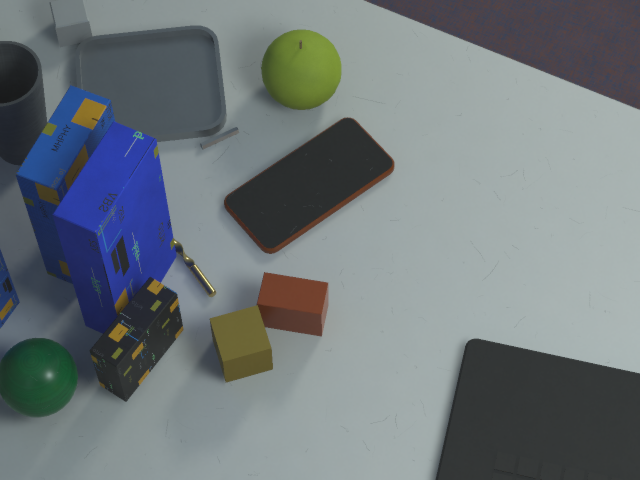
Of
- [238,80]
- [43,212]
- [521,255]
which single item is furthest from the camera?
[238,80]

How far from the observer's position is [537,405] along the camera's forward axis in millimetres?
1375

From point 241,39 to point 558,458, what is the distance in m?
0.516

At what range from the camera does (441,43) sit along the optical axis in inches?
61.97

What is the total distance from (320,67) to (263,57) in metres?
0.061

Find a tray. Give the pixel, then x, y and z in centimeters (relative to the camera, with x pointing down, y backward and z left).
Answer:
(157, 80), at (-15.1, -155.2, 15.4)

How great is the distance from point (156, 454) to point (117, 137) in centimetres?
27.3

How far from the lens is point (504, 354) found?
139.9cm

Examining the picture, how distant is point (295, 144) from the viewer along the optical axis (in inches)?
59.79

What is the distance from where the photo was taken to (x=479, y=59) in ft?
5.133

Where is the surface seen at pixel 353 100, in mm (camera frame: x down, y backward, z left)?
(-132, -1542, -32)

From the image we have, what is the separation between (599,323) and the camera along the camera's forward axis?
1426 millimetres

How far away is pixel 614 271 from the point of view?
1451mm

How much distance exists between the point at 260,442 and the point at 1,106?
1.195 ft

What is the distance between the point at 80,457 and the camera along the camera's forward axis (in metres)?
1.368

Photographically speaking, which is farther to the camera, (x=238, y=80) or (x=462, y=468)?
(x=238, y=80)

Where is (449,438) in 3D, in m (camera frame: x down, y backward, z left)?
(0.165, -1.361, -0.108)

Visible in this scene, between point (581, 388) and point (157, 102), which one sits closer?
point (581, 388)
